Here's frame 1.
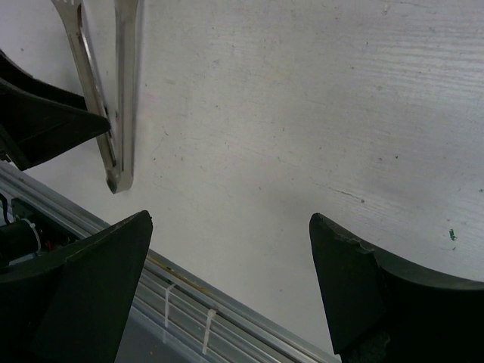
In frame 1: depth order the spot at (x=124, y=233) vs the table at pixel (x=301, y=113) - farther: table at pixel (x=301, y=113)
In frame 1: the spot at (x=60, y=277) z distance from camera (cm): 8
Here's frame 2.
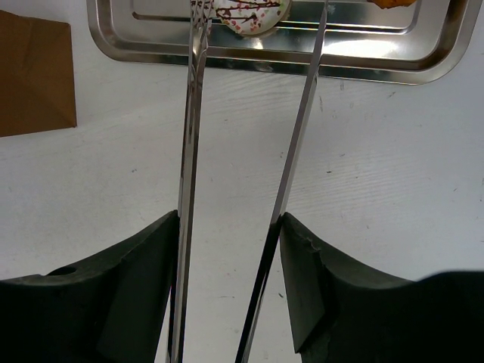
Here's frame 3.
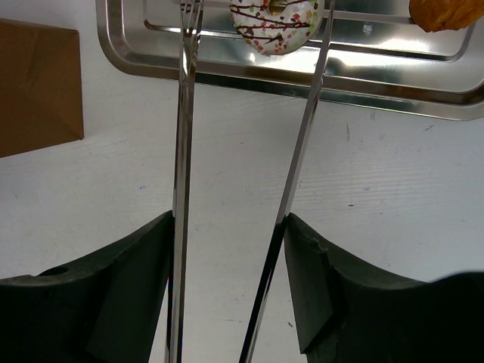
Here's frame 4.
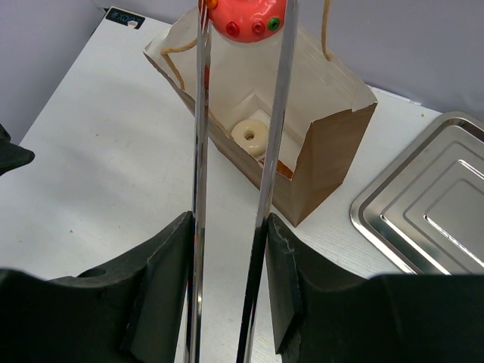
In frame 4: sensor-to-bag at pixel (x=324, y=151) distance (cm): 30
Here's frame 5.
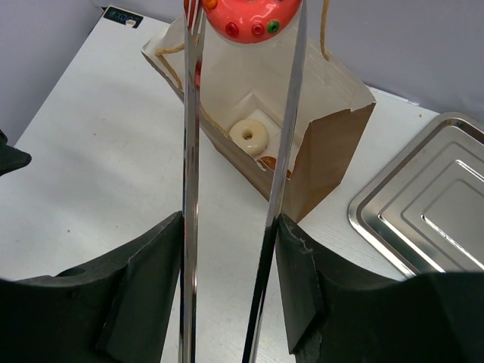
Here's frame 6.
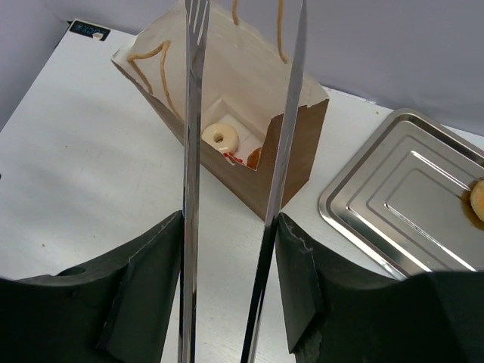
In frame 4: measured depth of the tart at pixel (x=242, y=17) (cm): 16
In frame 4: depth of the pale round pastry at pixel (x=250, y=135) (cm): 53
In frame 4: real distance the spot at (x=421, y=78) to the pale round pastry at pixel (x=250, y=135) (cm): 29
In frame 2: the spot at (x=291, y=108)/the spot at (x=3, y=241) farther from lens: spot at (x=3, y=241)
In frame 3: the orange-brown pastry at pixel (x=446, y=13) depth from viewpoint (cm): 20
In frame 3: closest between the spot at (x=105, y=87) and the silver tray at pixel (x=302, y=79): silver tray at pixel (x=302, y=79)
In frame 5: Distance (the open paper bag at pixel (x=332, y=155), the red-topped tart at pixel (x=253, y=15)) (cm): 19
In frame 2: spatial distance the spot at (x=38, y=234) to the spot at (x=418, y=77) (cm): 50
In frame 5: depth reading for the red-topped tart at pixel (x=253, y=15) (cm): 17
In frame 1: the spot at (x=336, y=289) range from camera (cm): 11
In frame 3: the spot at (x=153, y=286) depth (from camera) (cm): 11
